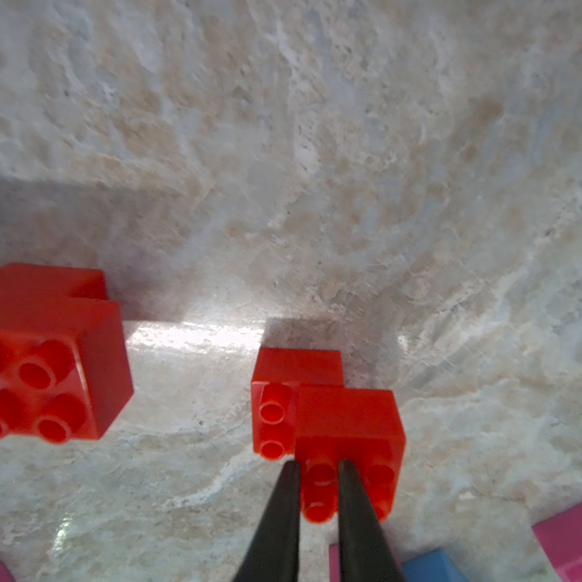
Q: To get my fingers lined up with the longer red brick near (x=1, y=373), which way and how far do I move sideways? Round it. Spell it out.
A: eight centimetres to the left
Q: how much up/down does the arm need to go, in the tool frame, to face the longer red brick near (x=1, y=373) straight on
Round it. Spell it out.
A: three centimetres up
